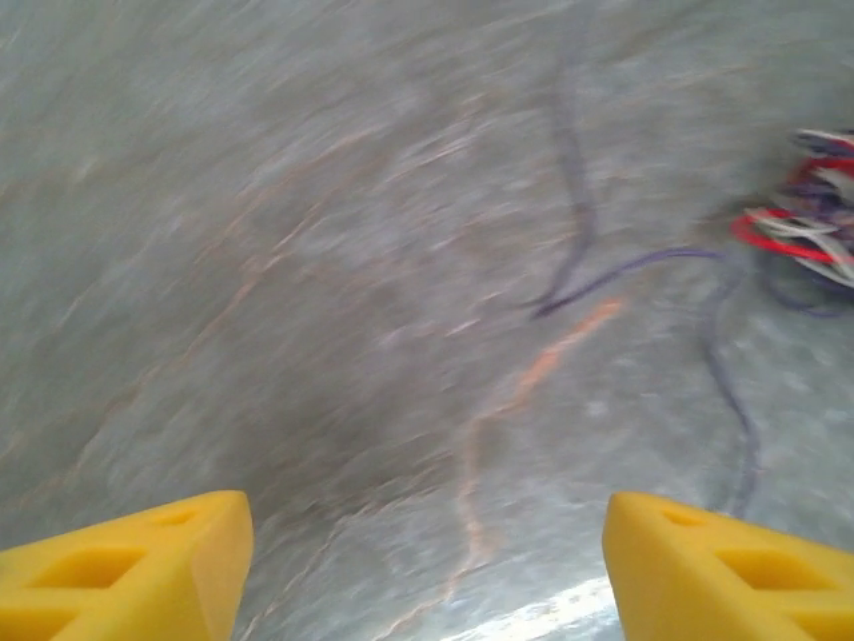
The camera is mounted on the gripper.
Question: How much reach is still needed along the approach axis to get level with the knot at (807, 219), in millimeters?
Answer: 135mm.

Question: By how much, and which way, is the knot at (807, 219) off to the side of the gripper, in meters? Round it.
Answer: It comes to 0.15m to the right.

